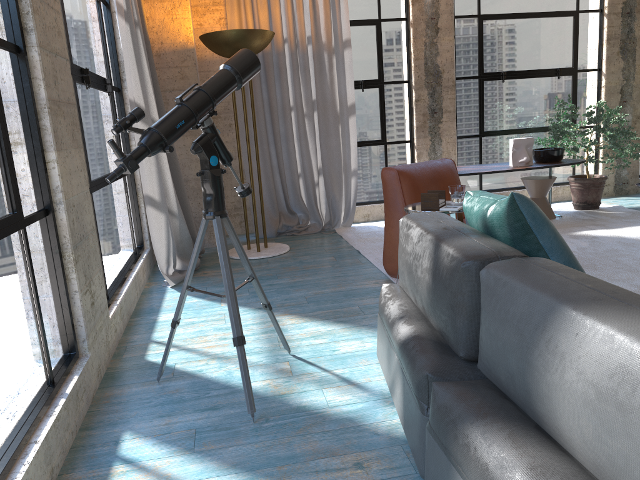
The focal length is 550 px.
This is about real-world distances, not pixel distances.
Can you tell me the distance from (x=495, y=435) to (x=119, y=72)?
13.0 ft

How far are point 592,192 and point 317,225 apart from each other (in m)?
2.80

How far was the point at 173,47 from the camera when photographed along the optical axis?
4850 mm

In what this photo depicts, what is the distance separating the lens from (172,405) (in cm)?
226

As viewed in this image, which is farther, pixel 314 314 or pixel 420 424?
pixel 314 314

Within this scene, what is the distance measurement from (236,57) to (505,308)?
1.50 metres

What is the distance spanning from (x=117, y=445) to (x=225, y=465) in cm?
45

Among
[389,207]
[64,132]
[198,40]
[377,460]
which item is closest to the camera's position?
[377,460]

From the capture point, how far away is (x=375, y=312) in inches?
125

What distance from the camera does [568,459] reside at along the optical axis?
44.6 inches

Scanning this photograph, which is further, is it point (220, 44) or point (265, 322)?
point (220, 44)

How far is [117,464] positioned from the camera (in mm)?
1880

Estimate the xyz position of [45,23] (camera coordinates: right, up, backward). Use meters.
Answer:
(-1.12, 0.88, -2.26)

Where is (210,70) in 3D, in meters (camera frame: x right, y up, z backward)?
(-1.07, 1.66, -5.43)

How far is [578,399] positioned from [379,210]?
5001mm

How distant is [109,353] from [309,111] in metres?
3.39

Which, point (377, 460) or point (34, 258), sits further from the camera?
point (34, 258)

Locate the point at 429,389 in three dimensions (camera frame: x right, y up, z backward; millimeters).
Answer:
(318, -437, -1617)

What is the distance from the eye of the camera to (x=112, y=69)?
4.10 m

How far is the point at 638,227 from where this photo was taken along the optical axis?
474 centimetres

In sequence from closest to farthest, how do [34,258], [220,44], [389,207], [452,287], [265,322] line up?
[452,287] → [34,258] → [265,322] → [389,207] → [220,44]

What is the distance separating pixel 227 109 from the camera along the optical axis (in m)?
5.53

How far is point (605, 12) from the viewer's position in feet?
19.9
